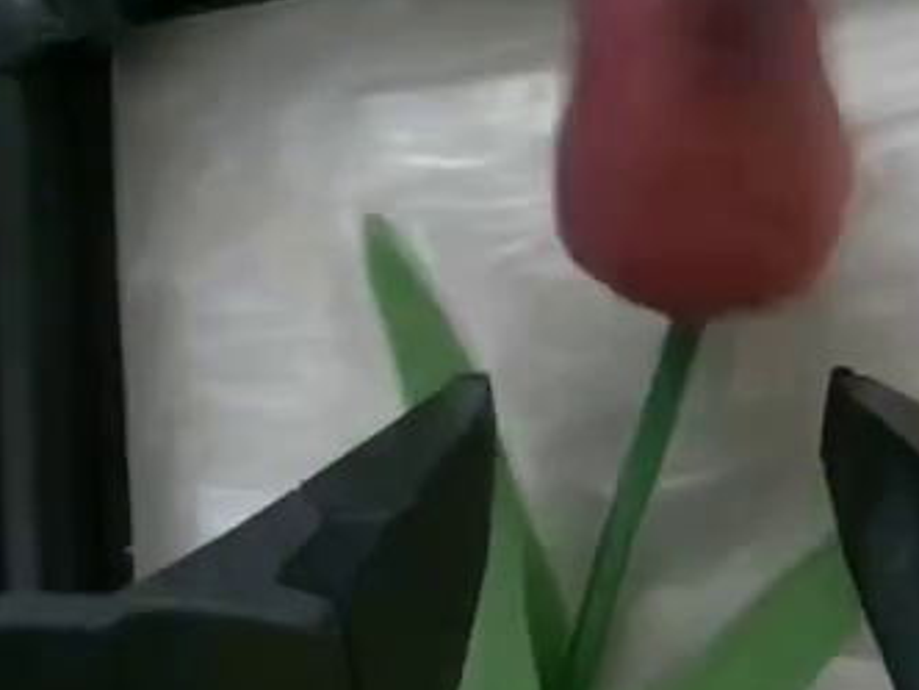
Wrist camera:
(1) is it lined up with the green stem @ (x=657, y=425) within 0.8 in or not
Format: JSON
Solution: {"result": true}
